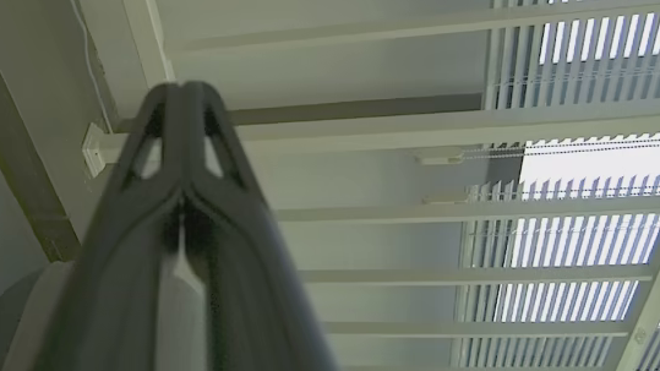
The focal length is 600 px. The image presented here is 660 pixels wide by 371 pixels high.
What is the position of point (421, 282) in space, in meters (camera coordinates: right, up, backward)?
(0.155, -0.169, -1.220)

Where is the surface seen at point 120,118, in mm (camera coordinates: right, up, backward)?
(-375, 115, -1049)

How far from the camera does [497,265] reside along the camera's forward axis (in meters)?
1.23

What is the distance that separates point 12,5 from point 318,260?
2.515ft

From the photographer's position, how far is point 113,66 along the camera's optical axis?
1.01 meters

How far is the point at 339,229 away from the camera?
1.19m

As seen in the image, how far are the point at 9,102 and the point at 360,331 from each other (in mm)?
876

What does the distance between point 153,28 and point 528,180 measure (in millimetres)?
687

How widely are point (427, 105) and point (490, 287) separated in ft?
1.19

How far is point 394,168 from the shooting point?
3.848 feet

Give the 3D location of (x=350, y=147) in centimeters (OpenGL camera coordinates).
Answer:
(3.0, 5.9, -96.2)

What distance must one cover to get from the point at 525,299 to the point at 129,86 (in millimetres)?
839

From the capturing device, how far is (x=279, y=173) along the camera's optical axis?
1.20 m

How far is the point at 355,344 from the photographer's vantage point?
1392mm

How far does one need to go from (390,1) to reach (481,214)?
1.247 feet

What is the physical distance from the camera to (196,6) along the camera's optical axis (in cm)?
102.0

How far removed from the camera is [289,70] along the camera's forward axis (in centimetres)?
108.1

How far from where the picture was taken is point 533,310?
1.33m
